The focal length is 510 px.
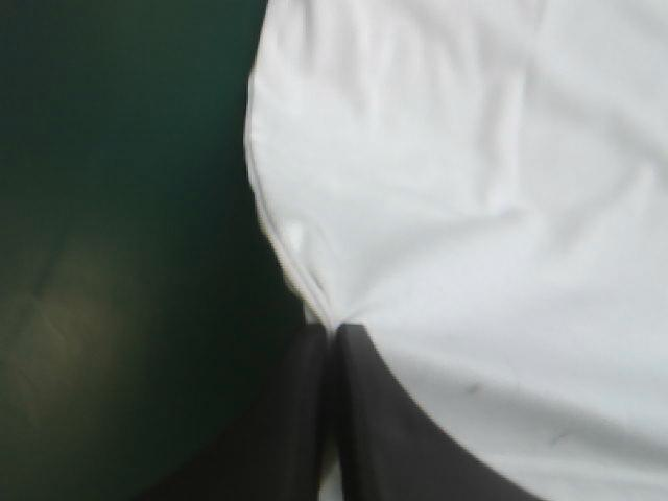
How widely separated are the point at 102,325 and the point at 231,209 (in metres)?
0.07

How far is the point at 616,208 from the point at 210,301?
0.19 m

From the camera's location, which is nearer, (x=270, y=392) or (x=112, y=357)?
(x=270, y=392)

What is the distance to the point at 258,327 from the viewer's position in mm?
220

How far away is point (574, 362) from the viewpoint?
0.715 ft

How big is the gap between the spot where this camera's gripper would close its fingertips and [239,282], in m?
0.11

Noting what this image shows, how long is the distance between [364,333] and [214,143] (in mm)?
145

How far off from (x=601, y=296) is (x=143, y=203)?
0.20 m

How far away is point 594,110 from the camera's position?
24.2 centimetres

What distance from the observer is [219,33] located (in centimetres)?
23.5

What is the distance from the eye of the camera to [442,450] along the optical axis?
7.0cm

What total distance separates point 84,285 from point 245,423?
0.549 ft

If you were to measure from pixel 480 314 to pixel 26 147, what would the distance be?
0.20 metres

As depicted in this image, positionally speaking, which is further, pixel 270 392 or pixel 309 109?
pixel 309 109

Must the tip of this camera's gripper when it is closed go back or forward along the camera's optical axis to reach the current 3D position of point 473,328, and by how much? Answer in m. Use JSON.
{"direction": "forward", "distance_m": 0.095}

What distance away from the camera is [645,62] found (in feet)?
0.81

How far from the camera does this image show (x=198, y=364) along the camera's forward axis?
0.708 ft

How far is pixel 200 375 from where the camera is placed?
215mm

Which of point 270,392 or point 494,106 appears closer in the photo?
point 270,392

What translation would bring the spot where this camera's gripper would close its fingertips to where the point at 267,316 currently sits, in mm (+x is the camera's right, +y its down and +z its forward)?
(-28, 8, 100)

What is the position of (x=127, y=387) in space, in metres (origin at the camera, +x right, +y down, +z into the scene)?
(-0.082, 0.067, 0.213)

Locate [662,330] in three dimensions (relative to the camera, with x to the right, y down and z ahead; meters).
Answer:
(0.144, 0.046, 0.226)

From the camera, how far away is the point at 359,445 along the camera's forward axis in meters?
0.07

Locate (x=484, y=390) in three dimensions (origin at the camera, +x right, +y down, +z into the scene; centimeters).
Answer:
(6.3, 6.7, 21.0)

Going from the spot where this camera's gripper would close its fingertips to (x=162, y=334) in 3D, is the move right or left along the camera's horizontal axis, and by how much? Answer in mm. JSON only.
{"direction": "left", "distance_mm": 72}
